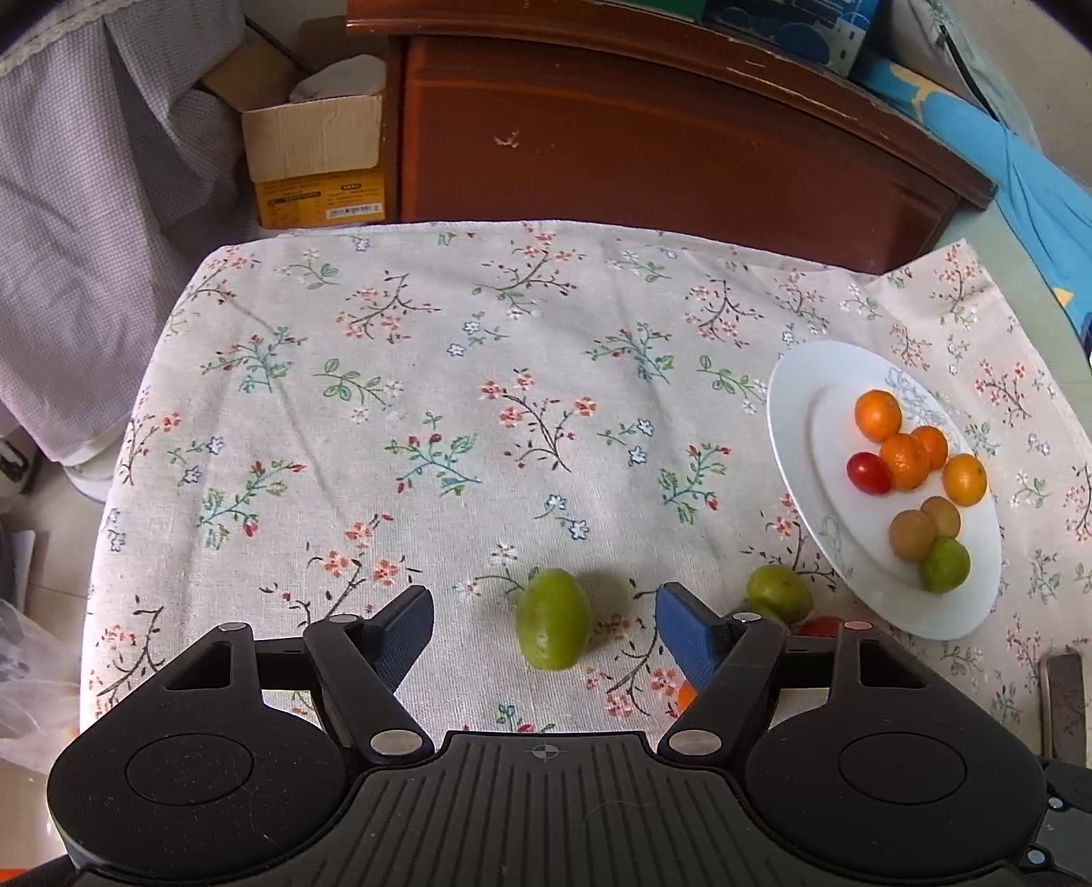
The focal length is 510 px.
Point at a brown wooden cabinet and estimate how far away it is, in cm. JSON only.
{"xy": [649, 151], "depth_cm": 27.0}
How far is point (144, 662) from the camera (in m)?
0.140
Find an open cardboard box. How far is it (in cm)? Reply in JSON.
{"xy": [314, 157], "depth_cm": 34.0}
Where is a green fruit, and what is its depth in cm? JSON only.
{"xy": [553, 619], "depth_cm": 16.4}
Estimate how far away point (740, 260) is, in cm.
34.5
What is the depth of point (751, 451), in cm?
25.1
